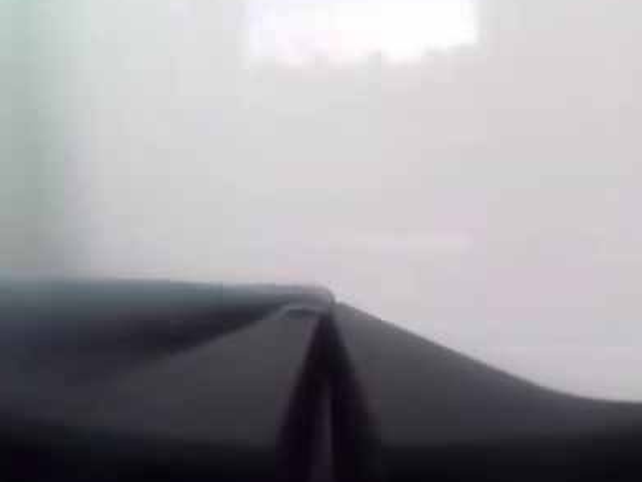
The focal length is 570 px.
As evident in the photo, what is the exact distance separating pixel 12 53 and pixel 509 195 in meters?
0.87

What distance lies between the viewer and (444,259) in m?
0.73

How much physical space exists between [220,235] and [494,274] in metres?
0.39

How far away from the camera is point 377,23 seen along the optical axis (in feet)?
2.19

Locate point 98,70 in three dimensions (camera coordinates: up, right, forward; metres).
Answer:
(0.264, -0.356, 0.823)

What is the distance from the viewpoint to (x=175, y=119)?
80.0 centimetres

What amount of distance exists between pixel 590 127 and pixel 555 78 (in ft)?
0.24

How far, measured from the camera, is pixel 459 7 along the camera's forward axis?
630mm

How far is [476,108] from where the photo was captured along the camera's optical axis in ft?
2.17

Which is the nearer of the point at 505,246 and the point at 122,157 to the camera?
the point at 505,246

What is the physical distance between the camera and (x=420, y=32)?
0.66 m

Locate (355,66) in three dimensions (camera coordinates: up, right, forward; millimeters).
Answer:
(220, 44, 694)

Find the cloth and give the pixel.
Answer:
(33, 329)

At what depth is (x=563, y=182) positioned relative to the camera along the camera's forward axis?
0.65m

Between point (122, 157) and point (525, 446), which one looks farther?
point (122, 157)

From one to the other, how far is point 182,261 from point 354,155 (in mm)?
325

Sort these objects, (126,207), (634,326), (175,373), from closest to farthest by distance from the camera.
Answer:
(175,373), (634,326), (126,207)

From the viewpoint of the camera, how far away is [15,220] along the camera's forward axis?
38.67 inches
